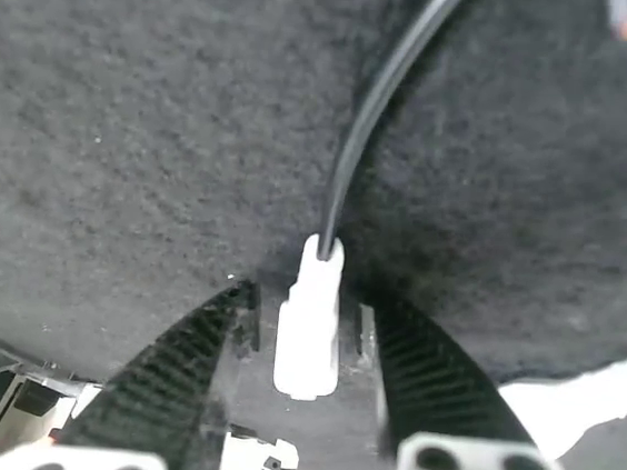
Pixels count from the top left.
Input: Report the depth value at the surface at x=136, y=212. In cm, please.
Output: I'd say 11.1 cm.
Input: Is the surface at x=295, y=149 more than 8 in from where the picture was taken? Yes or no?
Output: No
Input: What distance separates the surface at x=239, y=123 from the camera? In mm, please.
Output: Looks like 82 mm.
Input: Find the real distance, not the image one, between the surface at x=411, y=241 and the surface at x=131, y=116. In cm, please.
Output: Approximately 5.6 cm.
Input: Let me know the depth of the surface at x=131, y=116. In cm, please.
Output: I'd say 8.5 cm.
